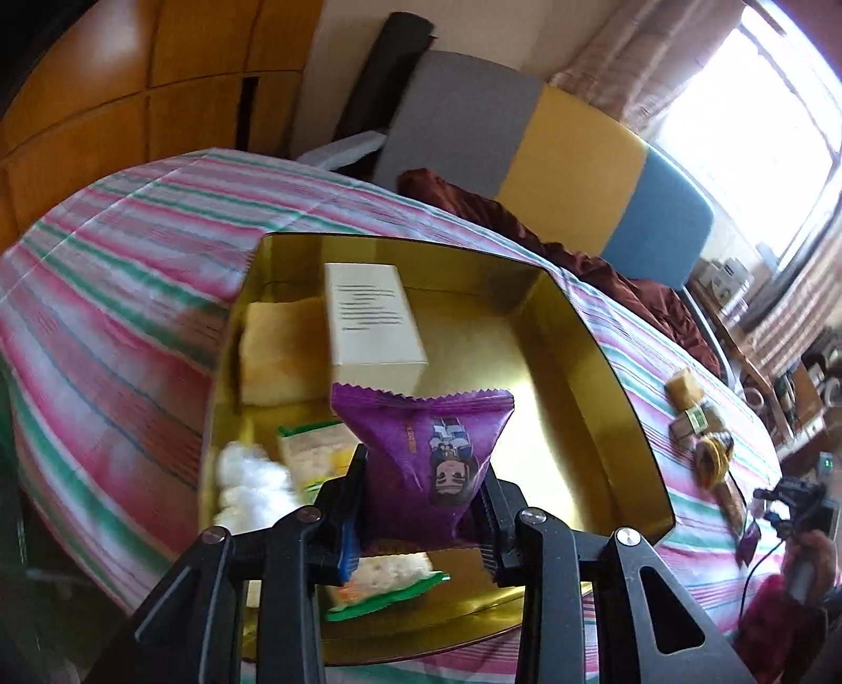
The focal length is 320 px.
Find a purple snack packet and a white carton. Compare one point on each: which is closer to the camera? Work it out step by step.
Purple snack packet: pixel (427, 453), depth: about 8.7 cm
White carton: pixel (369, 321), depth: about 18.7 cm
Comparison: 8.7 < 18.7
Closer: purple snack packet
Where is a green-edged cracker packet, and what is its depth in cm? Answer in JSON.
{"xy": [379, 579], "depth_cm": 12.7}
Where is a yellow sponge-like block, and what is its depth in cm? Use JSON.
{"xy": [284, 358], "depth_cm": 17.5}
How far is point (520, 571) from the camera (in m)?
0.06
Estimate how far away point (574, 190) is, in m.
0.77
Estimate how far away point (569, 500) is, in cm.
20.8
